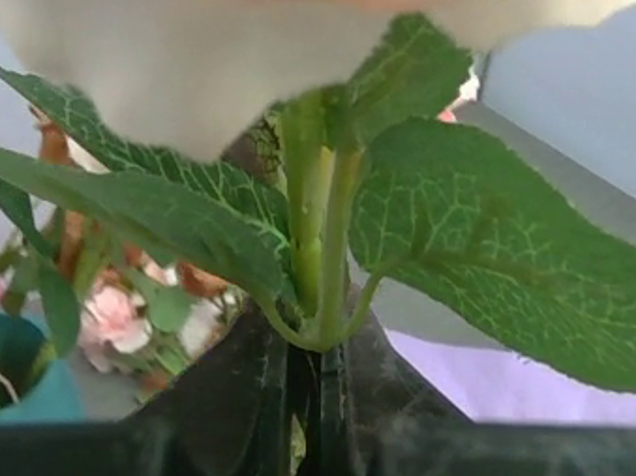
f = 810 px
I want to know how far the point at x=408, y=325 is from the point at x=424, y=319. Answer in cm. 2 centimetres.
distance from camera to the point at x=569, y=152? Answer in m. 0.97 metres.
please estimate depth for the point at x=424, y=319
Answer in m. 0.74 metres.
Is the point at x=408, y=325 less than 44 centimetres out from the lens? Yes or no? No.
